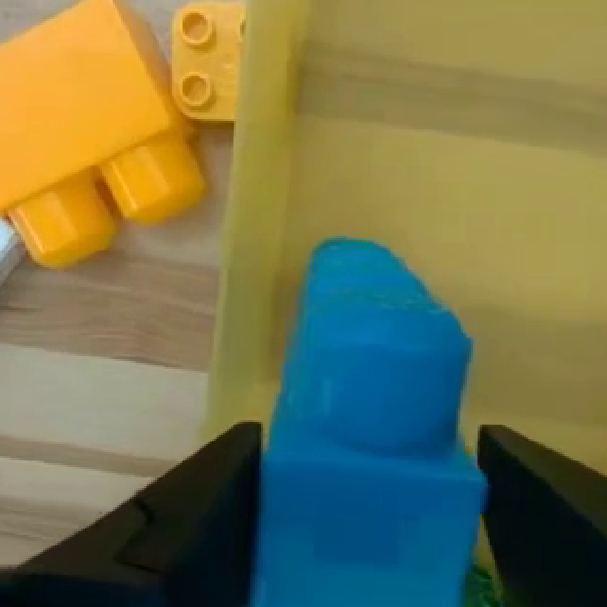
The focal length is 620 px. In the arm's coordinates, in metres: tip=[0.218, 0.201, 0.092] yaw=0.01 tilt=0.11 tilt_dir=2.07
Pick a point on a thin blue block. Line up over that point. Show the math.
Thin blue block: at (375, 485)
Where the gripper would land: (374, 446)
Error right in the image ≈ -0.001 m
Error up in the image ≈ 0.006 m (measured parallel to the ground, though from here the point appears below the landing spot)
Image right, in the arm's axes = (cos(yaw), sin(yaw)) = (cos(0.01), sin(0.01)) = (1.000, 0.010)
Image up, in the arm's axes = (-sin(yaw), cos(yaw)) = (-0.010, 1.000)
Move = error right × image right + error up × image up = -0.001 × (1.000, 0.010) + 0.006 × (-0.010, 1.000) = (-0.001, 0.006) m
Goal = tip + move = (0.218, 0.201) + (-0.001, 0.006) = (0.217, 0.207) m
Distance to move = √((-0.001)² + 0.006²) = 0.006 m
Lined up before moving (within 0.02 m)? 0.006 < 0.02, so yes
